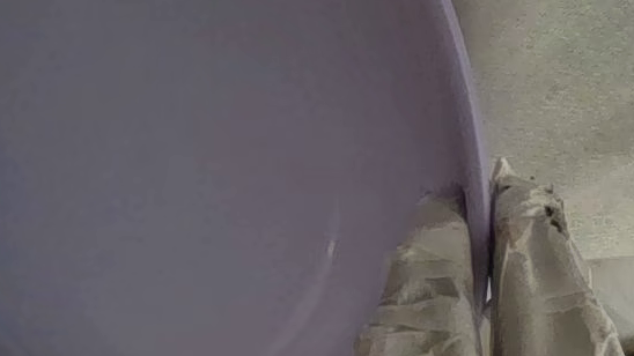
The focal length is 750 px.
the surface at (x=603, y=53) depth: 5.6in
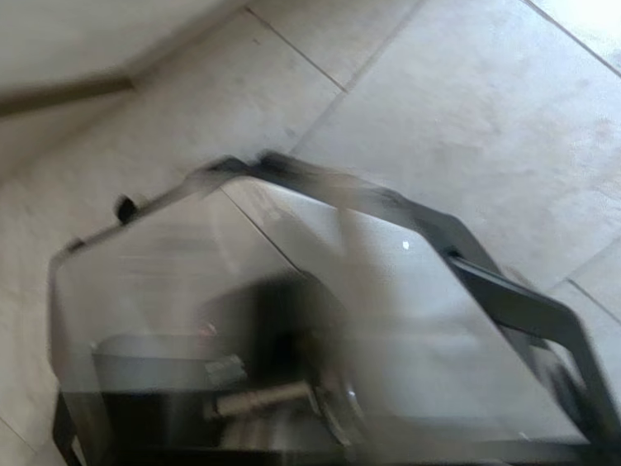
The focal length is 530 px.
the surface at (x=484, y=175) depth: 24.7in
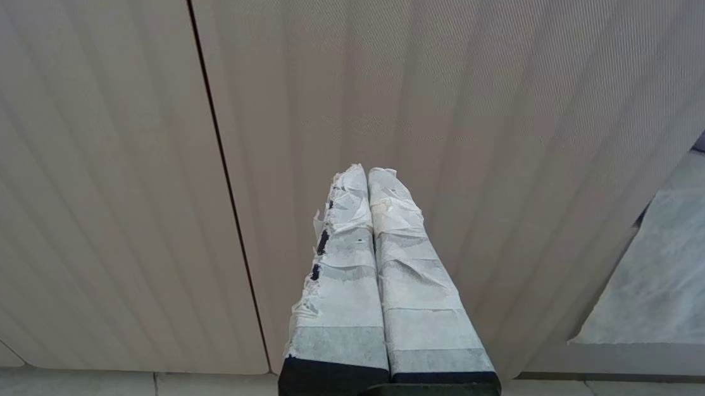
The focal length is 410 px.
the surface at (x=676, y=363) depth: 26.7in
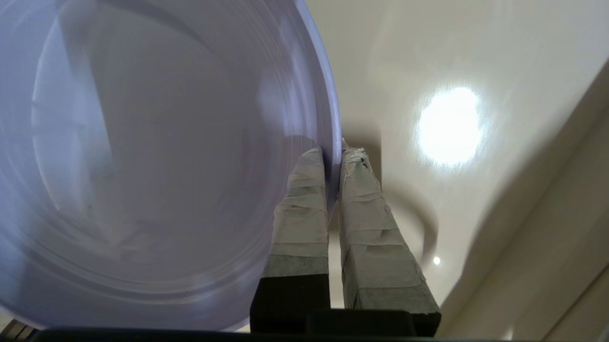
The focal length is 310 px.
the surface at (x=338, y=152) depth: 5.0in
